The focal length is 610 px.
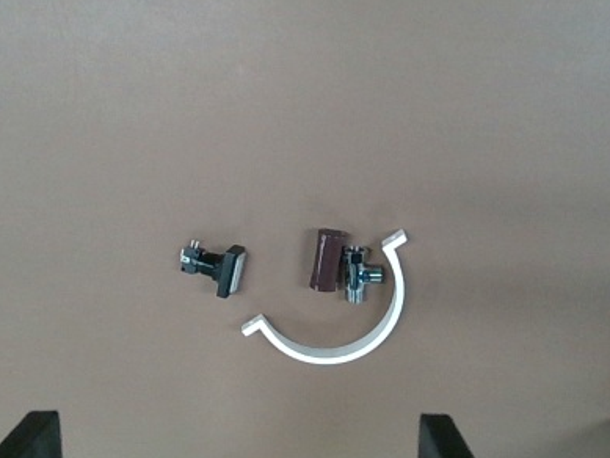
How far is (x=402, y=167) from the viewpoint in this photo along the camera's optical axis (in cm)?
62.1

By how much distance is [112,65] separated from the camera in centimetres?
60.1

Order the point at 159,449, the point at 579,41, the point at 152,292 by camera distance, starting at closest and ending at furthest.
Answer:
the point at 579,41 < the point at 152,292 < the point at 159,449

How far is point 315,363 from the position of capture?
670 millimetres

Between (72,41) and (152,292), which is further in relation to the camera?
(152,292)

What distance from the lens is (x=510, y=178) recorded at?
2.043 ft

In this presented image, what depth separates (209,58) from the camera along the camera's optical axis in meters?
0.599

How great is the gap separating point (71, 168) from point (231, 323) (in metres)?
0.237

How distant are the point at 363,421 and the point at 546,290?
244 mm

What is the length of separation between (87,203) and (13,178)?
3.25 inches

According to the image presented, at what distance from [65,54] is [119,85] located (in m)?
0.063

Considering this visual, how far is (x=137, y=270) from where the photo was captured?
65.0 cm

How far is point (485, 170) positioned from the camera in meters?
0.621

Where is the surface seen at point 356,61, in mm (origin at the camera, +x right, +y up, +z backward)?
(51, 164, -598)

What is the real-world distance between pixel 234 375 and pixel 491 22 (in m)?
0.453

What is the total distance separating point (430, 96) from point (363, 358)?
28.6 cm

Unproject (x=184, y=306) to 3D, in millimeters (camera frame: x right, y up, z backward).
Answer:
(-132, -84, -659)

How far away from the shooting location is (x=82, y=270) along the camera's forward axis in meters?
0.650

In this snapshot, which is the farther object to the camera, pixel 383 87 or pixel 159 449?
pixel 159 449

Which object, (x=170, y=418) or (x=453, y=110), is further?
(x=170, y=418)

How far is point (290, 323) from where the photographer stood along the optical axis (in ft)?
2.170

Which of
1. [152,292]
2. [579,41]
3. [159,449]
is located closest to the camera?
[579,41]

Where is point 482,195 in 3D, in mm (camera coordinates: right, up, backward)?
(180, 35, -627)
